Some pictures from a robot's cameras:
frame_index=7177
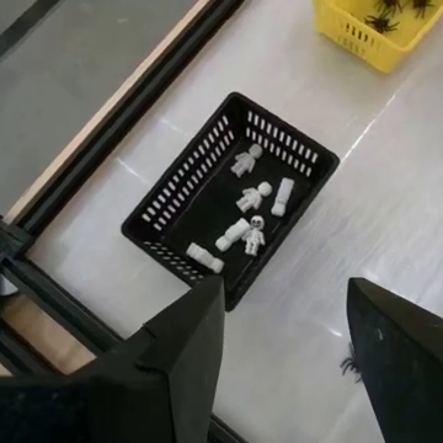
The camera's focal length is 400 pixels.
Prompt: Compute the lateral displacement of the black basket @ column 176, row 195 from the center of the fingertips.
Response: Close to 0.077 m to the left.

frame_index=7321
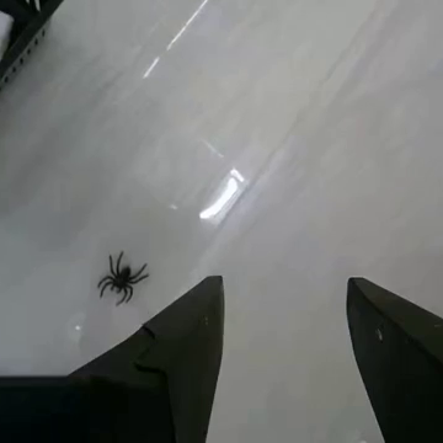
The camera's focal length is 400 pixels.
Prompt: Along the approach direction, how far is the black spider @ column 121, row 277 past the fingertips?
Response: About 0.142 m.

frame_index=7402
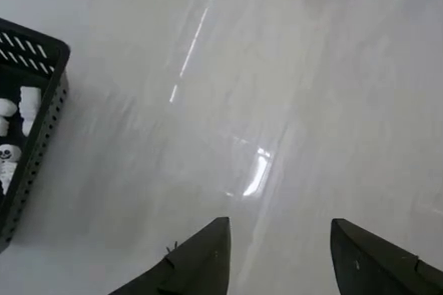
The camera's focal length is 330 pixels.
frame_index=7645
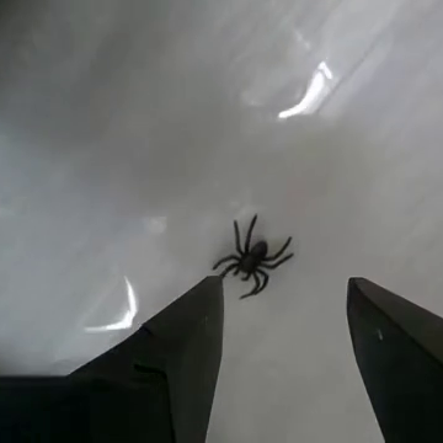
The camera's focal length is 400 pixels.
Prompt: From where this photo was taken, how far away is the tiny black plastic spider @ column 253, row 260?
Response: 0.163 m.

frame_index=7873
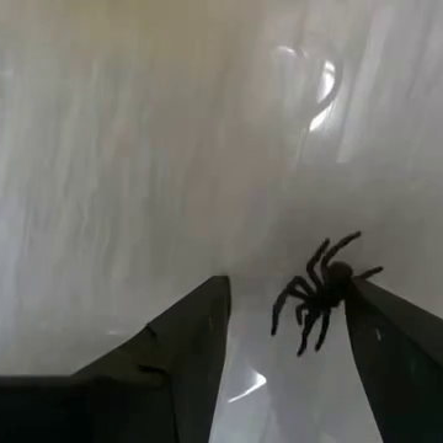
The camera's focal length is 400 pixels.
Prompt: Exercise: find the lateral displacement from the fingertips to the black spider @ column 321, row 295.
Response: Estimate: 0.009 m to the right.

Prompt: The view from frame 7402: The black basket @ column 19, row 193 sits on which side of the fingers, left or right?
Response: Hmm, left.

